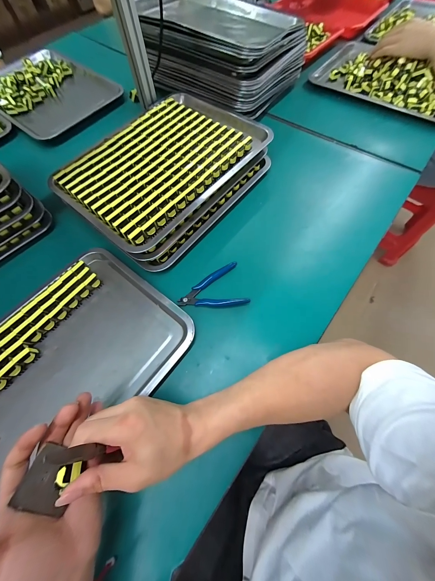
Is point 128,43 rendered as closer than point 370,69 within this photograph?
Yes

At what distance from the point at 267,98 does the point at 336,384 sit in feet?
2.121

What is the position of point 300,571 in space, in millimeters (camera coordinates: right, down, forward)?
(105, 354, 268)

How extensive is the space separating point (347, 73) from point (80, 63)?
93.2 centimetres

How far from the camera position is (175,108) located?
481 millimetres

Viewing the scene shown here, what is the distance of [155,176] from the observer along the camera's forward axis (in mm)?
400

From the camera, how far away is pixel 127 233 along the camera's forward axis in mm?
348

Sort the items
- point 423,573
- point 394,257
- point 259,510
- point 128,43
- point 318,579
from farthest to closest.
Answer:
point 394,257 → point 128,43 → point 259,510 → point 318,579 → point 423,573

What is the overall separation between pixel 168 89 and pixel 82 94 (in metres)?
0.326

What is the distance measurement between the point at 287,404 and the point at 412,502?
111 millimetres

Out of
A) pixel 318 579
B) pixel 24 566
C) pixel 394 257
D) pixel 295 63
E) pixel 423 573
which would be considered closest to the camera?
pixel 423 573

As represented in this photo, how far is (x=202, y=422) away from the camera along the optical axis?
231 millimetres

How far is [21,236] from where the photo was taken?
42.7cm

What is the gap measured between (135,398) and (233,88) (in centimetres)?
64.8

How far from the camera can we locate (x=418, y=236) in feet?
3.298

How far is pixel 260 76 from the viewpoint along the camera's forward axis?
1.538 feet

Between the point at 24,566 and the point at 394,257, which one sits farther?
the point at 394,257

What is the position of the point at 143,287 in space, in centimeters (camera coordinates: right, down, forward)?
(-12.9, -0.5, 37.2)

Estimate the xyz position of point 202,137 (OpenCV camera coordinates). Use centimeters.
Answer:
(-3.1, -31.7, 44.1)

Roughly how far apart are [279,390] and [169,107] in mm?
607

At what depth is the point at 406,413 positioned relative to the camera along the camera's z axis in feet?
0.651

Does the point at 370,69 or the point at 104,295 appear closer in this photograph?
the point at 104,295

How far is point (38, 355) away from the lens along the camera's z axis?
0.342 m
